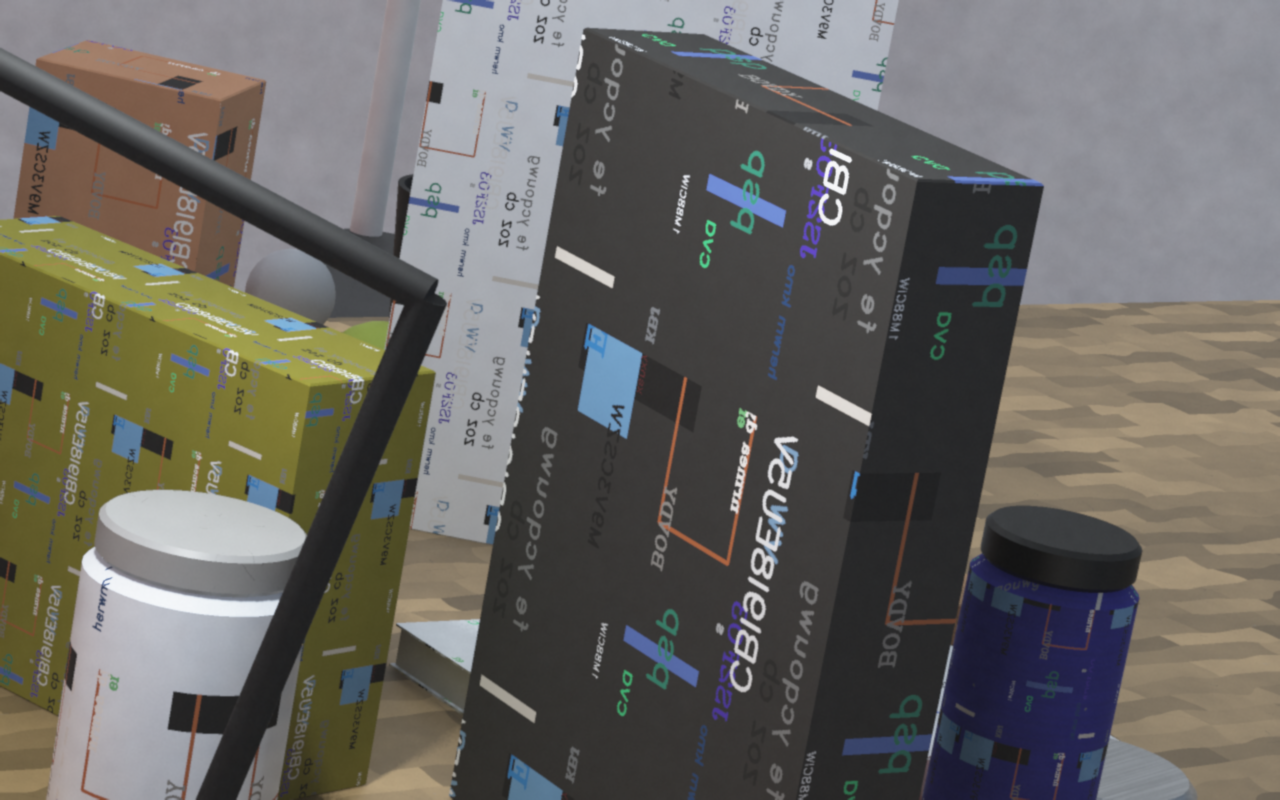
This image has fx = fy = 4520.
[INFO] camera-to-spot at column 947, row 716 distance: 168 centimetres
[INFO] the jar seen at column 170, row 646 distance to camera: 153 centimetres
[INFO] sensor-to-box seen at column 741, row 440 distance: 155 centimetres
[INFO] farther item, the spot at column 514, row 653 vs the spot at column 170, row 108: The spot at column 170, row 108
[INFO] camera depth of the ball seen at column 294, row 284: 229 centimetres
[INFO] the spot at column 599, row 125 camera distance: 162 centimetres
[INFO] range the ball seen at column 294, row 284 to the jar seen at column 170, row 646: 77 centimetres
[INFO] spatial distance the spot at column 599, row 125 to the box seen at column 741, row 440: 14 centimetres
